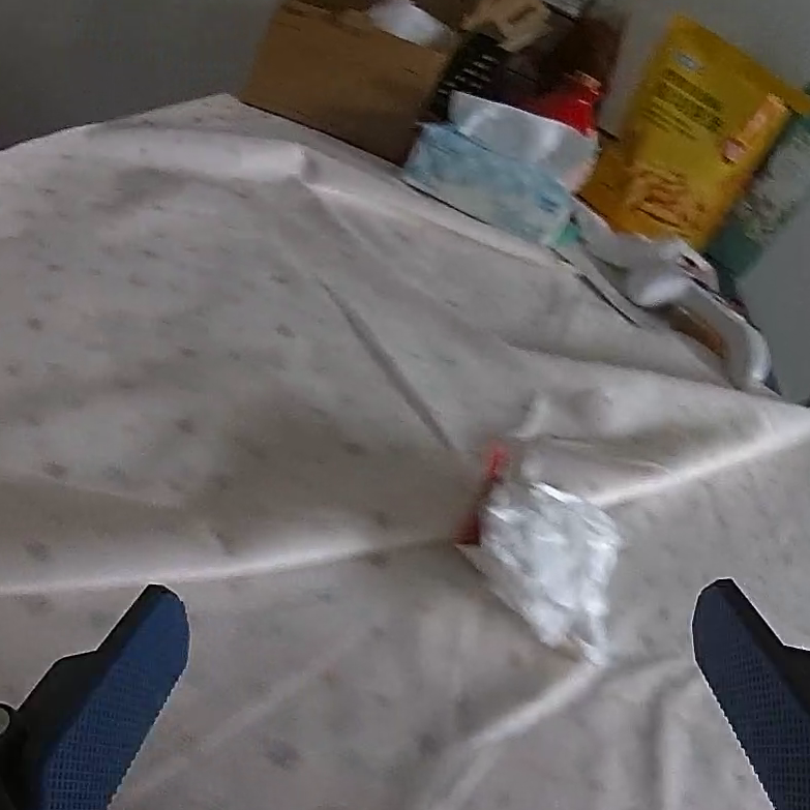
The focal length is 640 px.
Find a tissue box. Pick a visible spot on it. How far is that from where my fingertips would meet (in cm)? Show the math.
Where the fingertips would meet: at (435, 578), depth ~ 13.1 cm
Tissue box: at (509, 195), depth ~ 50.5 cm
Forward = object depth - fingertip depth = 50.5 - 13.1 = 37.4 cm
Right of the fingertips ~ 6.0 cm
Down from the fingertips ~ -21.5 cm
Total distance = sqrt(forward**2 + right**2 + down**2) = sqrt(37.4**2 + 6.0**2 + (-21.5)**2) = 43.6 cm
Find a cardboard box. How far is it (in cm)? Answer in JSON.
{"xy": [331, 72], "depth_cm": 50.4}
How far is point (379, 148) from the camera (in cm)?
54.2
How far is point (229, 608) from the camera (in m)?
0.196
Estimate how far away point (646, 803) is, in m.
0.203
